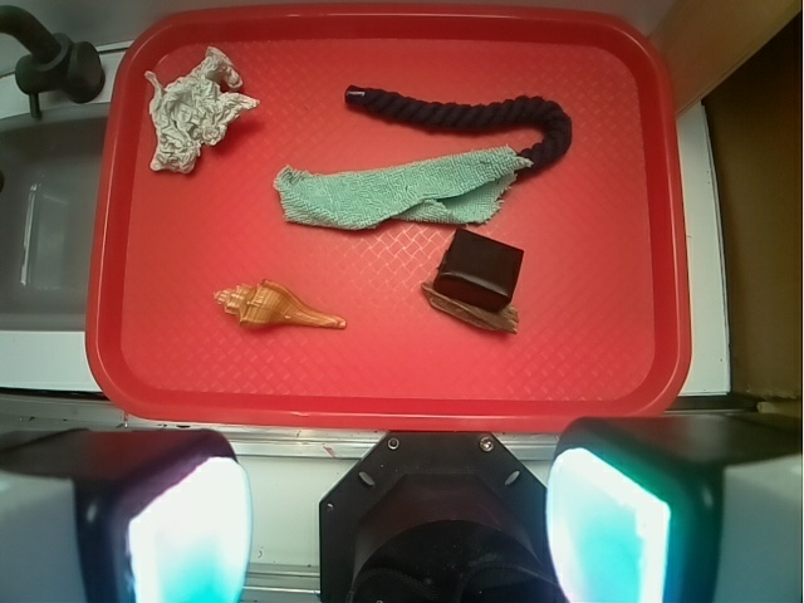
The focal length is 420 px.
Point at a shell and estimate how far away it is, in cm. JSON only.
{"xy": [271, 305], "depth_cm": 27.2}
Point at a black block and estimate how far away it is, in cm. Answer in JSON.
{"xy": [479, 270], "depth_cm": 25.7}
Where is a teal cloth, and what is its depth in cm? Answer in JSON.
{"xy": [396, 195], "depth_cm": 28.3}
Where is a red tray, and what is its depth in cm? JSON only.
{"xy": [377, 407], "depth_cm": 27.7}
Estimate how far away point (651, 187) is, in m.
0.288
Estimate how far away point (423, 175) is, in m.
0.281
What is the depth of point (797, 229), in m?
0.227
